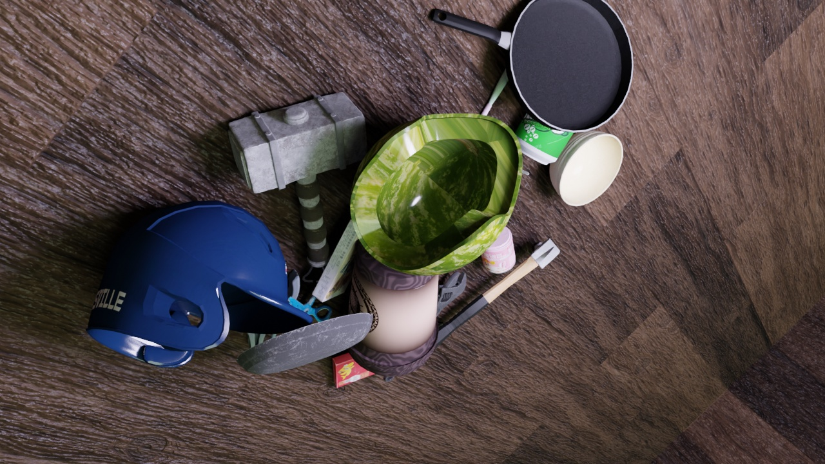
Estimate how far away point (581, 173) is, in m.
1.099
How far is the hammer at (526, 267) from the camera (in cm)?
121.7
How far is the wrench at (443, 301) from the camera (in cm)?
119.1
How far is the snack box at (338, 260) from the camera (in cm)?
98.9
